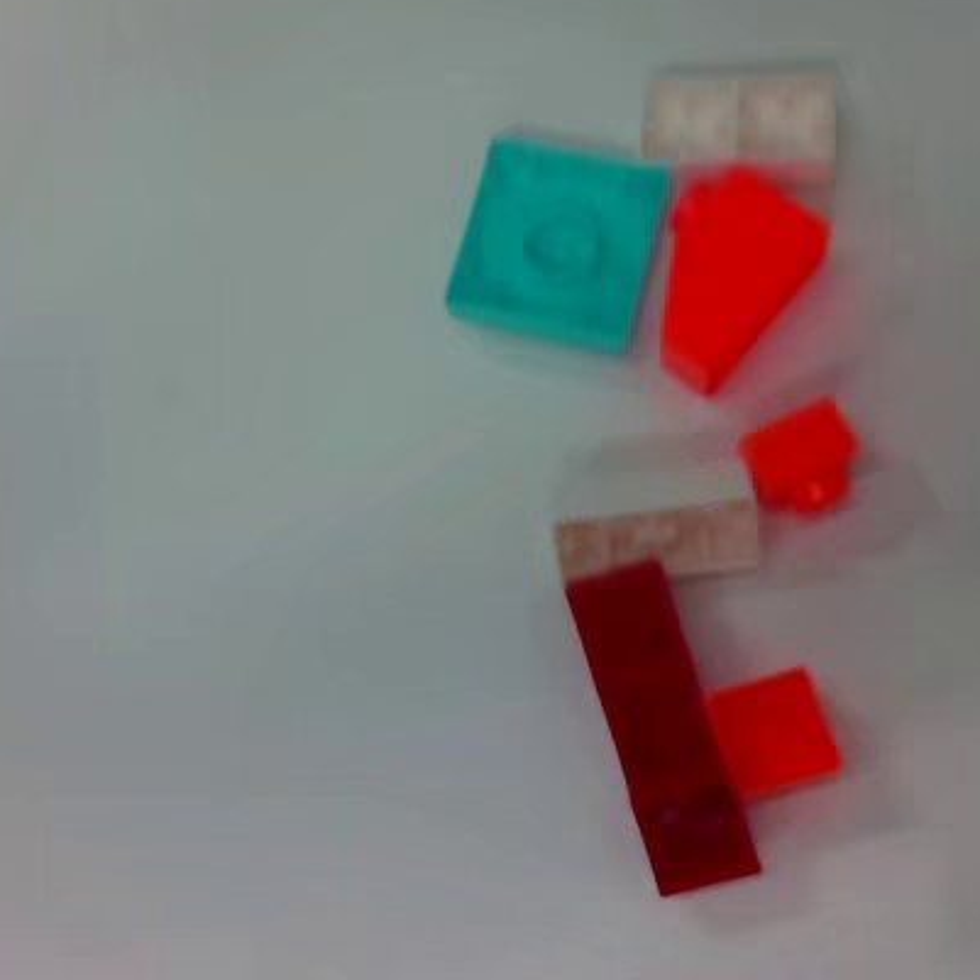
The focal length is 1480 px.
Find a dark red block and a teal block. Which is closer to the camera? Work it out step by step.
Dark red block: at (661, 724), depth ≈ 22.0 cm
Teal block: at (560, 245), depth ≈ 24.7 cm
Comparison: 22.0 < 24.7
Answer: dark red block
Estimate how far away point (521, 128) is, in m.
0.265
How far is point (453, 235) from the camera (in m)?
0.261
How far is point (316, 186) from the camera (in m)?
0.270
